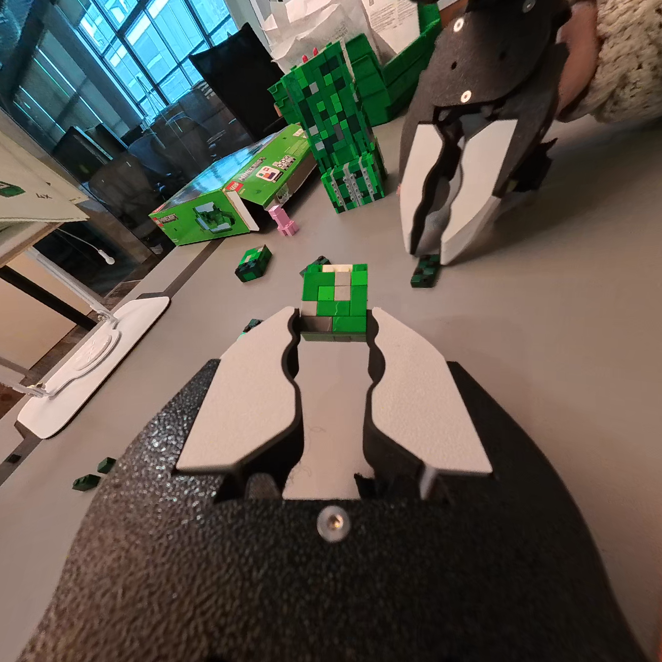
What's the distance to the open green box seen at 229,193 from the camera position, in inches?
It's 15.9 in away.
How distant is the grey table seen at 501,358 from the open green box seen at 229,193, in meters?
Roughly 0.408 m.
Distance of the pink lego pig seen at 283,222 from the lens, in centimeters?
Roughly 37.9 cm.
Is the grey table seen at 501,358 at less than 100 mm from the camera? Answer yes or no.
No
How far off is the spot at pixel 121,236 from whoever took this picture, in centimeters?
The depth is 311.6 cm.
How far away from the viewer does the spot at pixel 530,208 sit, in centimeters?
Around 22.0 cm.
